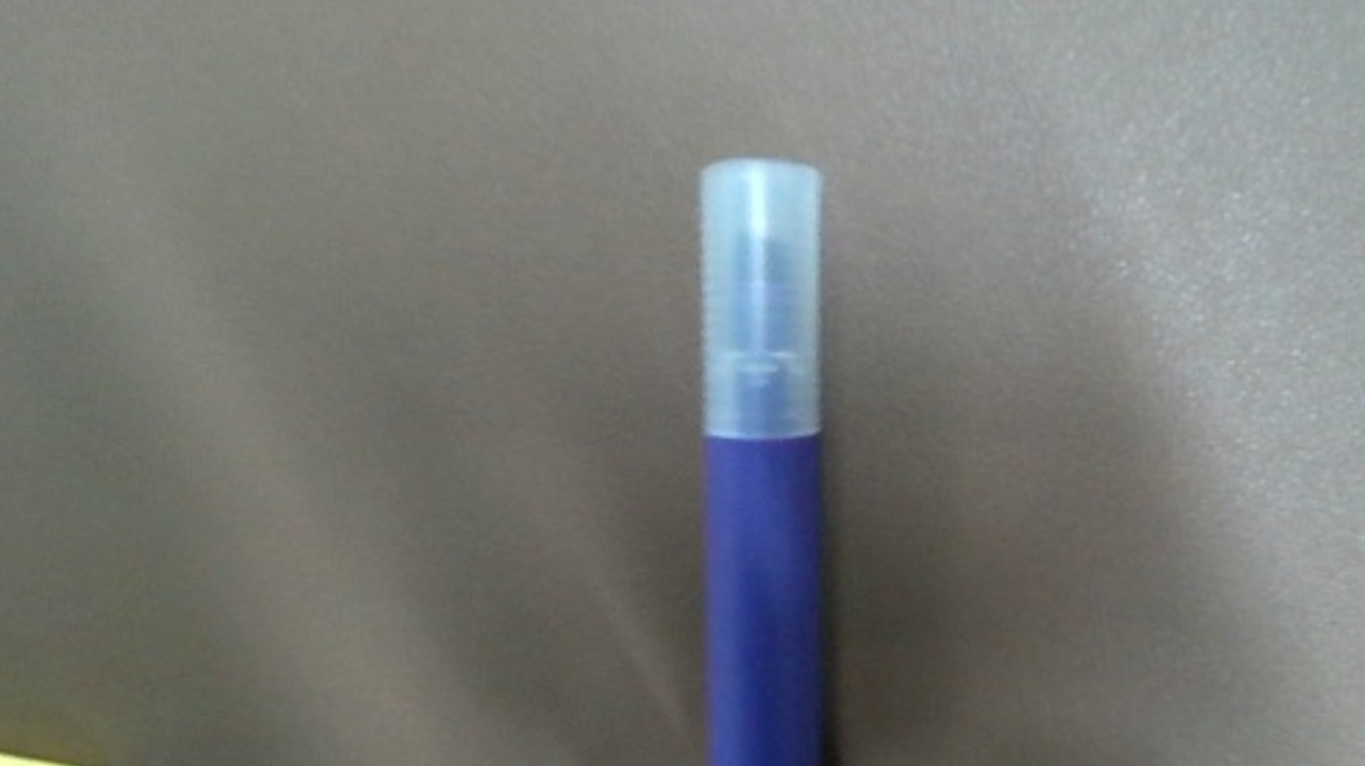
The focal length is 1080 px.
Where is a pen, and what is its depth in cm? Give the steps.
Location: (758, 203)
Opposite edges: (708, 641), (819, 640)
Apparent size = √((819 - 708)² + (641 - 640)²) = 111 px
Real size ≈ 1.5 cm
Distance from the camera = focal length × real size / apparent size = 1080 × 1.5 / 111 = 14.6 cm
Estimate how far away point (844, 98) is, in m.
0.14
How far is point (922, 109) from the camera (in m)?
0.14
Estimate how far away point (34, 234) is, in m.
0.17
